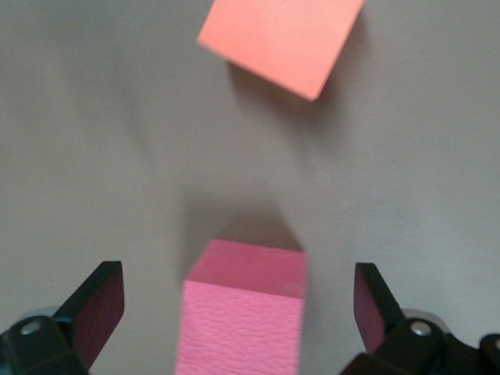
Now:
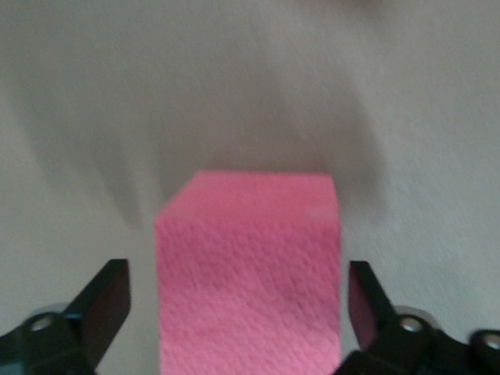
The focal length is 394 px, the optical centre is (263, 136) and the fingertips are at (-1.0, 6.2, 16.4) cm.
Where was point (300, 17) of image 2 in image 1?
[273, 137]
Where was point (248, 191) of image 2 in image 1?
[246, 262]
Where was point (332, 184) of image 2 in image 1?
[304, 262]
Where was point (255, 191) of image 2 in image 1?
[251, 263]
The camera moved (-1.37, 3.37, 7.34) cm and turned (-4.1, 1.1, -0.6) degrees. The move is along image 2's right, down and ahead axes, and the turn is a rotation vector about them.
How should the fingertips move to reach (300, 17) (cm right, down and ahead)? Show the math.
Match in image 1: (273, 137)
Lens distortion: small
With the camera's turn undone = (273, 137) rotated by (4.1, -1.1, 0.6) degrees = (266, 109)
Disparity in y = 109 - 17 = 92 px
Pixels from centre = 109 - 136 = -27 px
Depth = (focal length * move down - pixels from centre * move ahead) / disparity = (394 * 3.37 - (-27) * 7.34) / 92 = (1327.78 - (-198.18)) / 92 = 1525.96 / 92 = 16.6 cm
Right of the camera = (x - centre x) * depth / focal length = (300 - 263) * 16.6 / 394 = 1.6 cm
Down from the camera = (y - centre y) * depth / focal length = (17 - 136) * 16.6 / 394 = -5.0 cm
Offset = (right, down, depth) - fingertips = (1.6, -5.0, 16.6) - (-1.0, 6.2, 16.4) = (2.6, -11.2, 0.2) cm
Would the fingertips close on that exact spot? no
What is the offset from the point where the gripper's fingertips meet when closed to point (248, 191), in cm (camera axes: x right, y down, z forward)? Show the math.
Match in image 1: (246, 262)
Lens distortion: small
With the camera's turn undone = (246, 262) rotated by (4.1, -1.1, 0.6) degrees = (238, 231)
Disparity in y = 231 - 191 = 40 px
Pixels from centre = 231 - 136 = 95 px
Depth = (focal length * move down - pixels from centre * move ahead) / disparity = (394 * 3.37 - 95 * 7.34) / 40 = (1327.78 - 697.3) / 40 = 630.48 / 40 = 15.8 cm
Right of the camera = (x - centre x) * depth / focal length = (248 - 263) * 15.8 / 394 = -0.6 cm
Down from the camera = (y - centre y) * depth / focal length = (191 - 136) * 15.8 / 394 = 2.2 cm
Offset = (right, down, depth) - fingertips = (-0.6, 2.2, 15.8) - (-1.0, 6.2, 16.4) = (0.4, -4.0, -0.6) cm
Would the fingertips close on that exact spot? no
